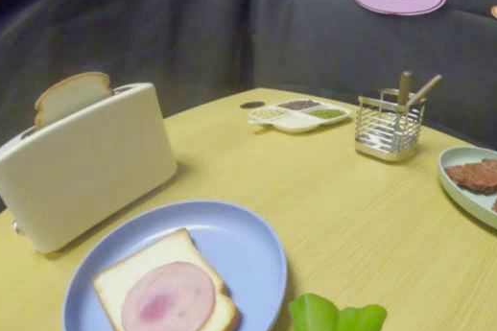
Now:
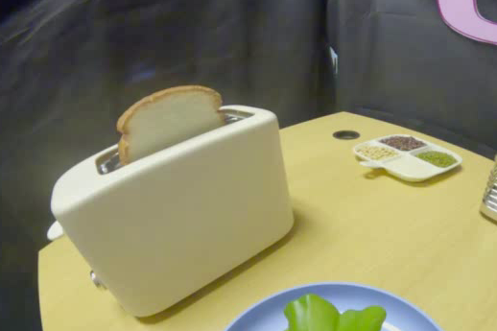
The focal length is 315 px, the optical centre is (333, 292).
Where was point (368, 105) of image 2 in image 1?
[283, 80]
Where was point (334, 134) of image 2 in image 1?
[241, 105]
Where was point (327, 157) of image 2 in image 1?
[228, 123]
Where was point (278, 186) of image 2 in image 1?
[159, 140]
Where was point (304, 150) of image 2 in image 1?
[211, 119]
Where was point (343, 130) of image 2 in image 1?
[250, 102]
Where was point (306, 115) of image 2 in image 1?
[224, 93]
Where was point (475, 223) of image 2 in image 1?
[349, 158]
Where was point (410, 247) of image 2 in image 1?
[277, 181]
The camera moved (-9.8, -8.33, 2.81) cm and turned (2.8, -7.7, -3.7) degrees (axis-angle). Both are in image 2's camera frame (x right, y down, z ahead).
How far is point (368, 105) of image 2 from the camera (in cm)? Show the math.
Same point in image 1: (283, 80)
Lens distortion: too large to triangulate
Estimated depth ≈ 69.3 cm
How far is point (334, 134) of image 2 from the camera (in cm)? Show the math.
Same point in image 1: (241, 105)
Lens distortion: too large to triangulate
Estimated depth ≈ 56.2 cm
